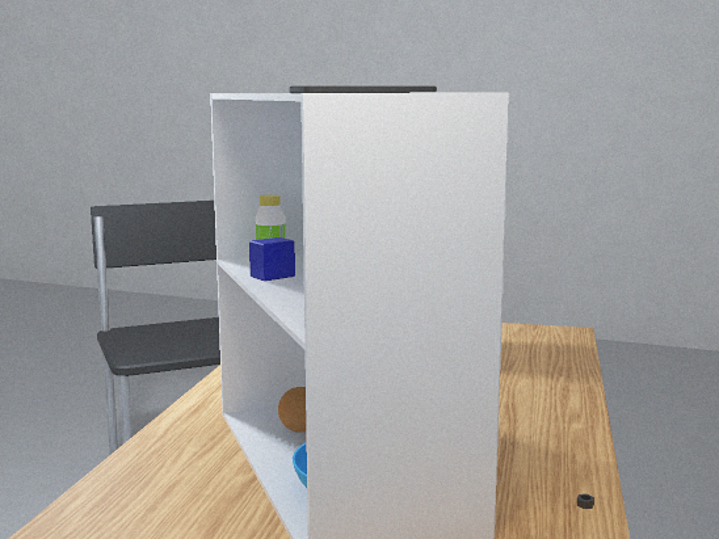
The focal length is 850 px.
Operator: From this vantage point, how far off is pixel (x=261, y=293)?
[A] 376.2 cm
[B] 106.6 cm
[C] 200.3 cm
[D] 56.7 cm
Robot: B
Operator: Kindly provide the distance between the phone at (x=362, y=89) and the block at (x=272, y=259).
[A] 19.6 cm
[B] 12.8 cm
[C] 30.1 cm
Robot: C
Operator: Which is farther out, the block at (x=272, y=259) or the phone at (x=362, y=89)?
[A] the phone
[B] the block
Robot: B
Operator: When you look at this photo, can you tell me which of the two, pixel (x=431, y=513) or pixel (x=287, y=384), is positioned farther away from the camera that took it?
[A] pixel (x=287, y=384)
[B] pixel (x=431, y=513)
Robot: A
